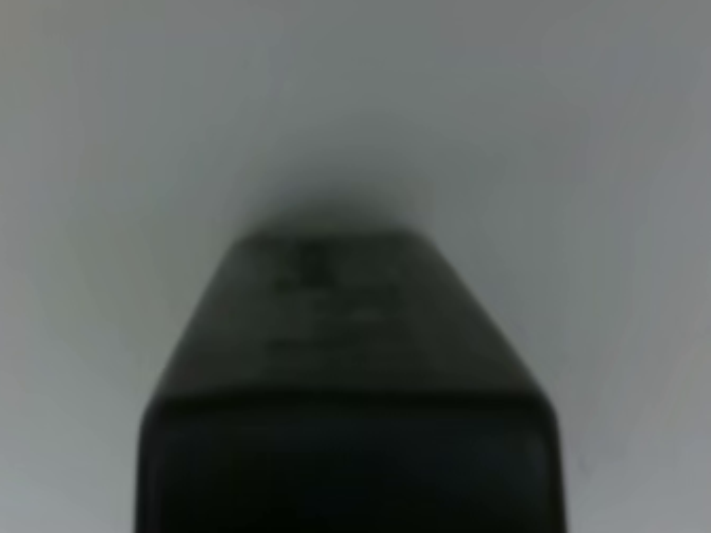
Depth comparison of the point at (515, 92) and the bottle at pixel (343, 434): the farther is the point at (515, 92).
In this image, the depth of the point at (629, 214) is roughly two hundred eight millimetres.
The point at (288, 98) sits two hundred four millimetres from the camera.
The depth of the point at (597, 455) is two hundred fourteen millimetres.
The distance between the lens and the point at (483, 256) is two hundred nine millimetres.
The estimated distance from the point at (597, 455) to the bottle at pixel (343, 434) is one hundred fifteen millimetres.
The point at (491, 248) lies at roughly two hundred nine millimetres from the camera.
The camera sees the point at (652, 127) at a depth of two hundred six millimetres.
